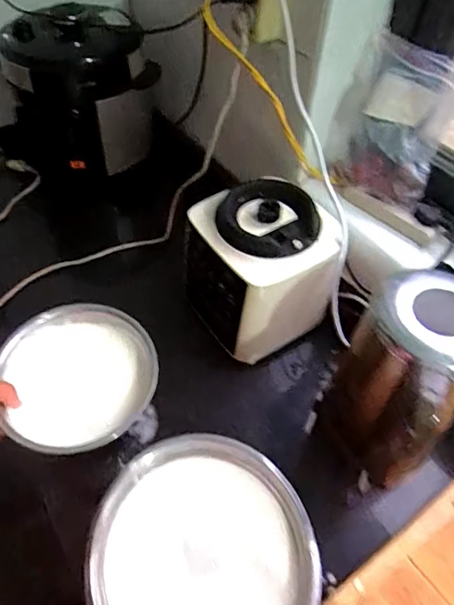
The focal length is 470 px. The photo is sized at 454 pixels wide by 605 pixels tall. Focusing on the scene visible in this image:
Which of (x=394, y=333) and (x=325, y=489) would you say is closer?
(x=394, y=333)

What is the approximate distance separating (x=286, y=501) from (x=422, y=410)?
0.210 meters

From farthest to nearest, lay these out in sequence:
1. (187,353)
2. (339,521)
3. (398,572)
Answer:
(187,353)
(339,521)
(398,572)

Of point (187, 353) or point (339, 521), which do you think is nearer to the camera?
point (339, 521)

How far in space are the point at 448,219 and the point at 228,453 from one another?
0.436 m

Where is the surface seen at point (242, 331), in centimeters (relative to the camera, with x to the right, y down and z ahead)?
(2.1, 3.8, 66.9)

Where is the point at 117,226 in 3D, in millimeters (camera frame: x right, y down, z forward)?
(-242, -169, 1028)

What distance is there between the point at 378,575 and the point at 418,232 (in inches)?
17.07

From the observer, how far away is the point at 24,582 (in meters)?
1.215

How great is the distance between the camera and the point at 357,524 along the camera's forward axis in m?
0.619

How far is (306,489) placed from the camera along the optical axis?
64.7cm

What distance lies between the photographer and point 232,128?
995 mm

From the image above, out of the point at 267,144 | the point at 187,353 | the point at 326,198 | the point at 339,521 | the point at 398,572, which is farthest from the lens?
the point at 267,144

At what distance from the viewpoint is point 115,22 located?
2.585ft

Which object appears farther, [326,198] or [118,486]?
[326,198]

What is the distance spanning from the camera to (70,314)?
0.680 m

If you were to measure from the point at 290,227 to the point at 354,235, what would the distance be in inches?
4.52

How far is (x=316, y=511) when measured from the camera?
2.080ft

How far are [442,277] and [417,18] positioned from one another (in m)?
0.339

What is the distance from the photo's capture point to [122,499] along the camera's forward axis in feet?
1.896

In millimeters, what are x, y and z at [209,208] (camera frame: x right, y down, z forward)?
(-25, -135, 666)

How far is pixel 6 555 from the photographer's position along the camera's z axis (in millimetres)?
1208

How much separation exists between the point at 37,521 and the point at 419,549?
99.6cm
